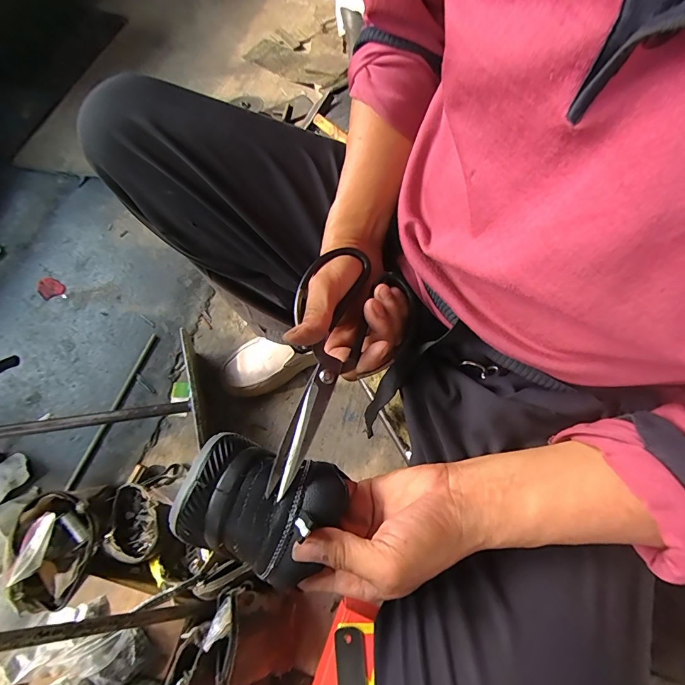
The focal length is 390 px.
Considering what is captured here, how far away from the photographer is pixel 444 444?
320 mm

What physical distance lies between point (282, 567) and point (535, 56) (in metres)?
0.319

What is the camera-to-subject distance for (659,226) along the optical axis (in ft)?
0.526

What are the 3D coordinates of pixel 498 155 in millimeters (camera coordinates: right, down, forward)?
(90, -107, 222)

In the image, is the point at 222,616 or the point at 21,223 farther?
the point at 21,223

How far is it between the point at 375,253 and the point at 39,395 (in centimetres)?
64.9

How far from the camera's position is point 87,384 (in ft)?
2.234

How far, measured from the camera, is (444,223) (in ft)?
0.963

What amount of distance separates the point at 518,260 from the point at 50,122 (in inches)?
38.53

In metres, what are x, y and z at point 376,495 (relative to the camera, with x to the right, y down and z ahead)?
(0.026, 0.118, 0.297)

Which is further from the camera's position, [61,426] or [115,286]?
[115,286]

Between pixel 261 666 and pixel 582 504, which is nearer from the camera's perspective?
pixel 582 504

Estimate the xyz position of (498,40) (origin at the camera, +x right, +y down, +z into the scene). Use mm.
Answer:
(75, -145, 186)

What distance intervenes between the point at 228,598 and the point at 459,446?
386 mm

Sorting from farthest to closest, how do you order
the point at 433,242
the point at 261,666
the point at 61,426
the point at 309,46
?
the point at 309,46
the point at 61,426
the point at 261,666
the point at 433,242

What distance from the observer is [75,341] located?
709 millimetres

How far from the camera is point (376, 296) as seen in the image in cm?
32.1

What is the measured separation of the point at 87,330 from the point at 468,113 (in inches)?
29.29

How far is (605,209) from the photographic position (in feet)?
0.565

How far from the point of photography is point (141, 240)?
0.800m

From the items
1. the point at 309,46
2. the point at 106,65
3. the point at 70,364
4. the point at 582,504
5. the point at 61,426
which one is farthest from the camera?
the point at 309,46

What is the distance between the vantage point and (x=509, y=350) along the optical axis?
0.279m
